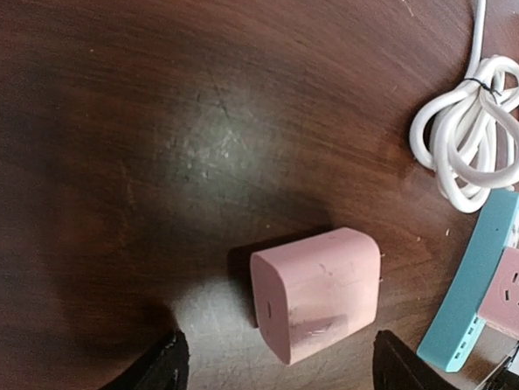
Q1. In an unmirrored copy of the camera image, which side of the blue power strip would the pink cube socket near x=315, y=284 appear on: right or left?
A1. left

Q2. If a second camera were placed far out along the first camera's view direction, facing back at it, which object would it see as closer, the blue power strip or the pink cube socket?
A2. the blue power strip

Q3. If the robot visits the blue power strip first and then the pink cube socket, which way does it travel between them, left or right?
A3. left

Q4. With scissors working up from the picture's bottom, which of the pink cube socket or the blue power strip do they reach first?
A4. the blue power strip

